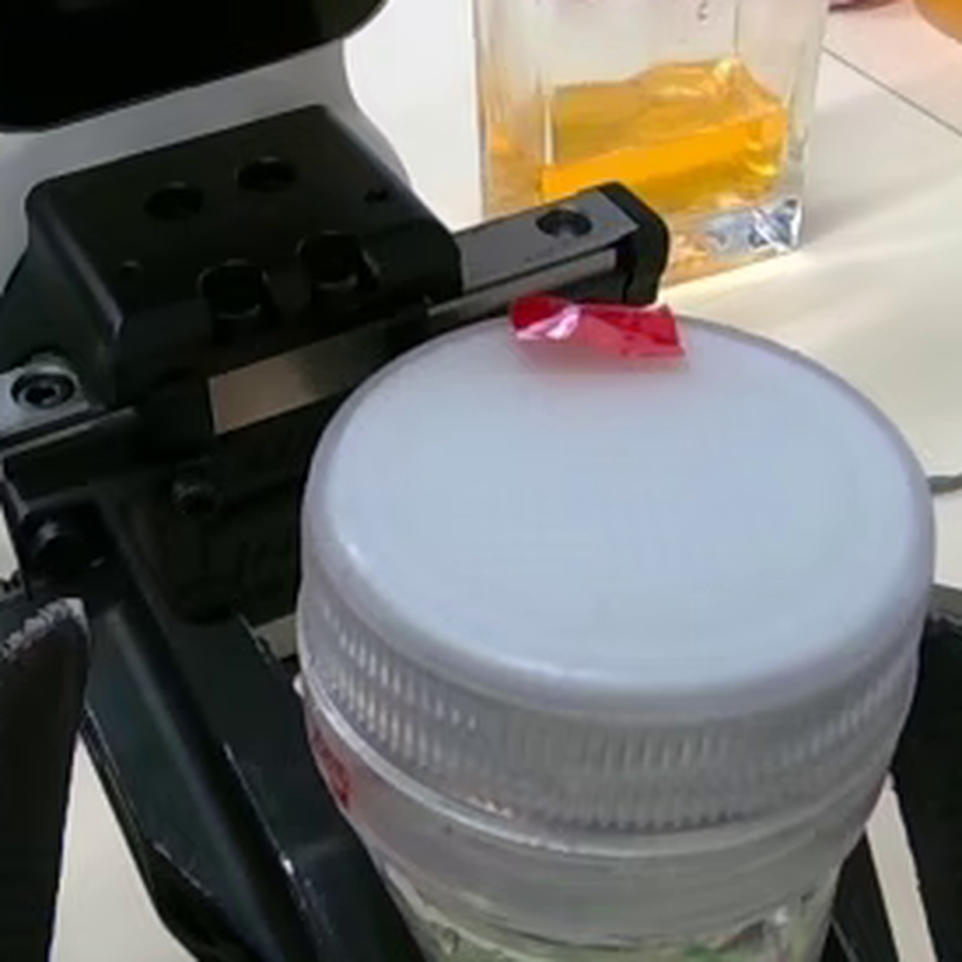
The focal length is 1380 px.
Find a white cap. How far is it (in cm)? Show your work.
Pixel: (613, 596)
Edge pixels: (302, 629), (918, 629)
Size in the image = 918 − 302 = 616 px
True size ≈ 3.7 cm
Distance = focal length × true size / size in the image = 1380 × 3.7 / 616 = 8.3 cm
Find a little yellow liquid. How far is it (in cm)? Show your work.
Pixel: (694, 138)
Edge pixels: (486, 186), (786, 164)
Size in the image = √((786 − 486)² + (186 − 164)²) = 301 px
True size ≈ 9.2 cm
Distance = focal length × true size / size in the image = 1380 × 9.2 / 301 = 42.2 cm
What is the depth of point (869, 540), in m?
0.079
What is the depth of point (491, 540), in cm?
8.3
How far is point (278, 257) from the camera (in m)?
0.137
